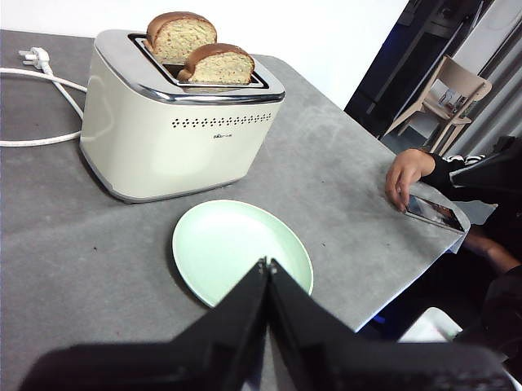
Question: Is it true that the toaster is anywhere but the left half of the image?
Answer: no

Question: If a hook dragged the toaster horizontally until it reached the nearer side edge of the picture, would it move right or left?
Answer: left

